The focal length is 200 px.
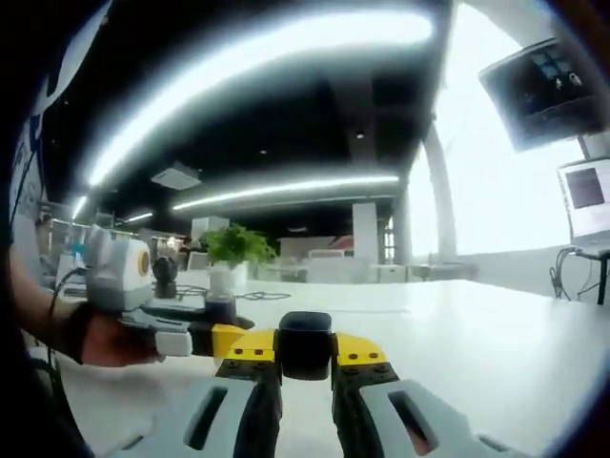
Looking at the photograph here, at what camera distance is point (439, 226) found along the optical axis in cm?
228.1

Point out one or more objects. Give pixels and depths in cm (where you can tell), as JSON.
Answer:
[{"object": "cap", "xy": [305, 345], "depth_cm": 9.3}, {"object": "potted plant", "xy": [233, 250], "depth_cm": 86.5}, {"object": "table", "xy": [496, 348]}]

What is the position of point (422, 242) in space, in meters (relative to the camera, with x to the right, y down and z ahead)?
(1.795, 0.127, 3.021)

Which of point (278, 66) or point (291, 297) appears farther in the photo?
point (278, 66)

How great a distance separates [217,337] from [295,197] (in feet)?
14.648

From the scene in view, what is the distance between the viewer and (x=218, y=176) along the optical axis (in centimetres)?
361.3

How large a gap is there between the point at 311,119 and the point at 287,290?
7.680 feet

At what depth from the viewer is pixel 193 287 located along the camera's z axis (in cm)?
73.8

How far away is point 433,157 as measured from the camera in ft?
7.613

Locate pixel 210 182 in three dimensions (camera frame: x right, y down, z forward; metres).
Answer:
(-2.226, -1.116, 3.775)

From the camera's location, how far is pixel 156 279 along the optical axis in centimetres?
48.4

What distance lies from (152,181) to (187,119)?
222.6 centimetres

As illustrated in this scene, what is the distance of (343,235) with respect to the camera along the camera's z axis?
16.883 ft

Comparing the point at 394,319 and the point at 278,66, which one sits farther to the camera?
the point at 278,66

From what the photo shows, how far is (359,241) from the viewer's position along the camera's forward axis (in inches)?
191.43

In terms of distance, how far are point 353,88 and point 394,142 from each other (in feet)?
4.419

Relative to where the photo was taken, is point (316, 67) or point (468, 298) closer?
point (468, 298)

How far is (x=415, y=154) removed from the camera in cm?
310.7
